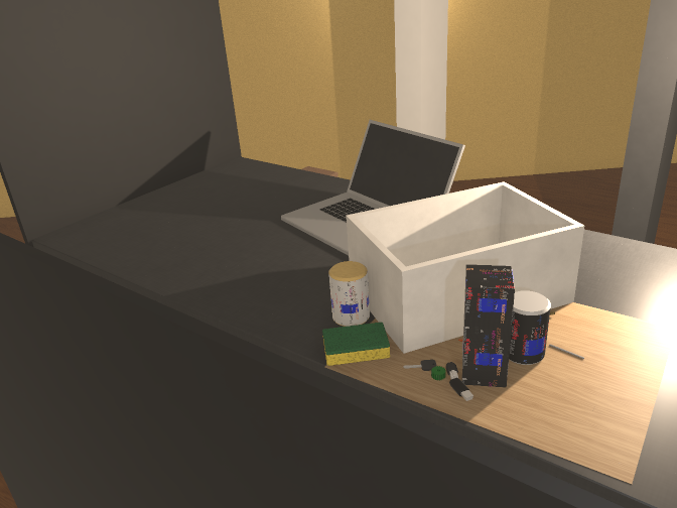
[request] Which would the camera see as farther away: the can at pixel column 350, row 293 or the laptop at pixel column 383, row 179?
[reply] Looks like the laptop.
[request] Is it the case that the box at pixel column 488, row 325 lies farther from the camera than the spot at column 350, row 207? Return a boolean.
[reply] False
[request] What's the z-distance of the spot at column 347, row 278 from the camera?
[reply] Approximately 1100 millimetres.
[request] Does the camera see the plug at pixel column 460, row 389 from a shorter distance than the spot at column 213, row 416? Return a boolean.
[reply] False
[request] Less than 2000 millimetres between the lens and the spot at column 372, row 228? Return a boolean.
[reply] True
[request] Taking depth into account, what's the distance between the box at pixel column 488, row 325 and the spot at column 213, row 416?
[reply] They're about 432 millimetres apart.
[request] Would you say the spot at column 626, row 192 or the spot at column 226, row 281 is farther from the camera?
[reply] It would be the spot at column 626, row 192.
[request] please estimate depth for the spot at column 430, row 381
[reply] The depth is 993 millimetres.
